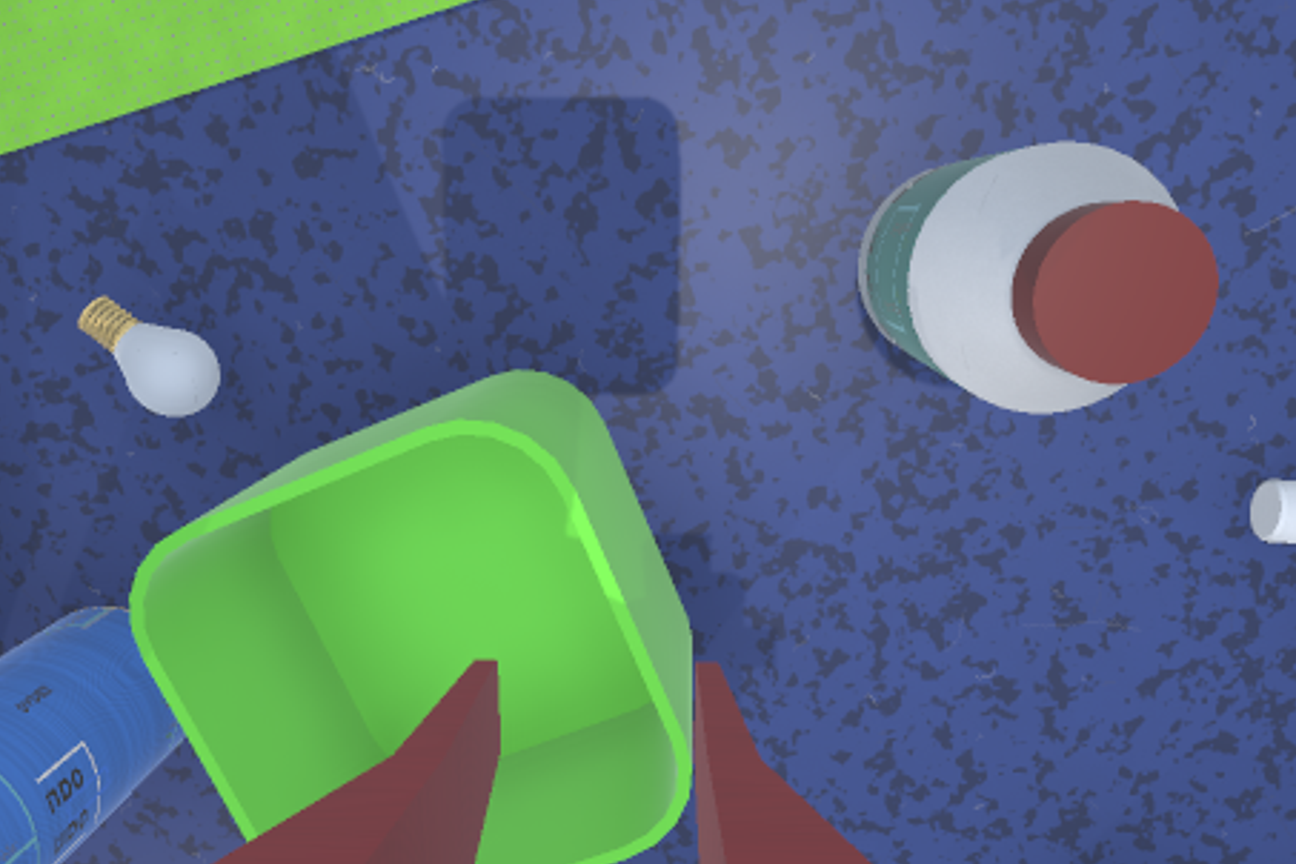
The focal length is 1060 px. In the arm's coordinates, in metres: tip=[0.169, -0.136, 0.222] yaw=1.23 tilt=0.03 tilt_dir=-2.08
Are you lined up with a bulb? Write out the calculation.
Bulb: pixel (155, 359)
Spot straight below the gripper: (638, 498)
Offset right in the picture ≈ -0.129 m
Offset up in the picture ≈ 0.042 m
Picture right, in the arm's axes = (cos(yaw), sin(yaw)) = (cos(1.23), sin(1.23)) = (0.334, 0.942)
Picture up, in the arm's axes = (-sin(yaw), cos(yaw)) = (-0.942, 0.334)
Move = offset right × picture right + offset up × picture up = -0.129 × (0.334, 0.942) + 0.042 × (-0.942, 0.334) = (-0.083, -0.107) m
Target = tip + move = (0.169, -0.136) + (-0.083, -0.107) = (0.086, -0.243) m
Length of the move = √((-0.083)² + (-0.107)²) = 0.135 m
Lined up (within 0.02 m)? 0.135 ≥ 0.02, so no
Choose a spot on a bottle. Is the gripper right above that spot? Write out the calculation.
Bottle: pixel (1039, 276)
Spot straight below the gripper: (638, 498)
Offset right in the picture ≈ 0.072 m
Offset up in the picture ≈ 0.071 m
Picture right, in the arm's axes = (cos(yaw), sin(yaw)) = (cos(1.23), sin(1.23)) = (0.334, 0.942)
Picture up, in the arm's axes = (-sin(yaw), cos(yaw)) = (-0.942, 0.334)
Move = offset right × picture right + offset up × picture up = 0.072 × (0.334, 0.942) + 0.071 × (-0.942, 0.334) = (-0.043, 0.092) m
Target = tip + move = (0.169, -0.136) + (-0.043, 0.092) = (0.126, -0.044) m
Length of the move = √((-0.043)² + 0.092²) = 0.102 m
Lined up (within 0.02 m)? 0.102 ≥ 0.02, so no
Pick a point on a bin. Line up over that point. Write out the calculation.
Bin: pixel (421, 593)
Spot straight below the gripper: (638, 498)
Offset right in the picture ≈ -0.066 m
Offset up in the picture ≈ -0.031 m
Picture right, in the arm's axes = (cos(yaw), sin(yaw)) = (cos(1.23), sin(1.23)) = (0.334, 0.942)
Picture up, in the arm's axes = (-sin(yaw), cos(yaw)) = (-0.942, 0.334)
Move = offset right × picture right + offset up × picture up = -0.066 × (0.334, 0.942) + (-0.031) × (-0.942, 0.334) = (0.007, -0.073) m
Target = tip + move = (0.169, -0.136) + (0.007, -0.073) = (0.176, -0.209) m
Length of the move = √(0.007² + (-0.073)²) = 0.073 m
Lined up before moving (within 0.02 m)? 0.073 ≥ 0.02, so no
